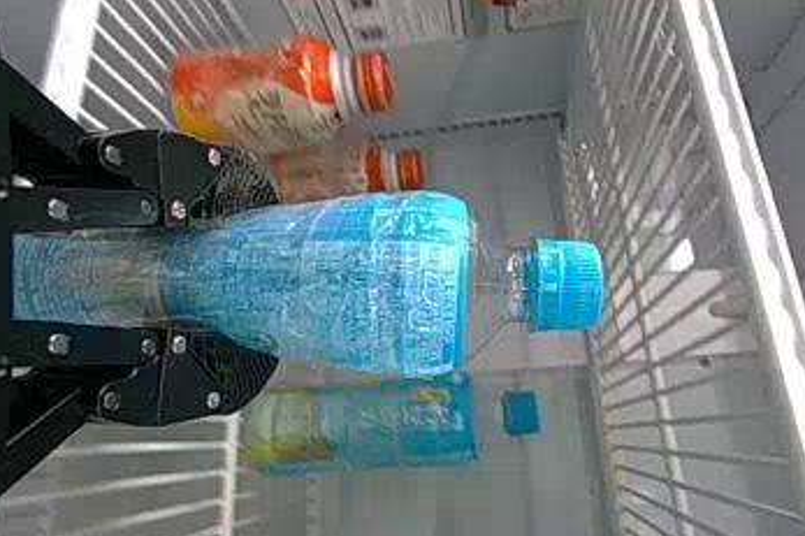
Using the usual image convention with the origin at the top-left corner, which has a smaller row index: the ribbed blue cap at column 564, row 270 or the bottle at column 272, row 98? The bottle.
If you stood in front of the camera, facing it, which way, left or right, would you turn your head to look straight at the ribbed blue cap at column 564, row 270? Left.
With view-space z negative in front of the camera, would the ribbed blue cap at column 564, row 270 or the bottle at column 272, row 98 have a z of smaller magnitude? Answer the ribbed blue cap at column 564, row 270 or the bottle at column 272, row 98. The ribbed blue cap.
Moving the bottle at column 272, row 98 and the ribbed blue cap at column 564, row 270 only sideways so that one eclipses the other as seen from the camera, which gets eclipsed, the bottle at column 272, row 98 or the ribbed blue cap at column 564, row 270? The bottle.
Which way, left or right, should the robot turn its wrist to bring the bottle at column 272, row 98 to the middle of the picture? Left.
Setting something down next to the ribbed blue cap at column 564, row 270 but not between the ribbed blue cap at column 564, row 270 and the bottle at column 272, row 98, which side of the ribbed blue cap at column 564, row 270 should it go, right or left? Right.
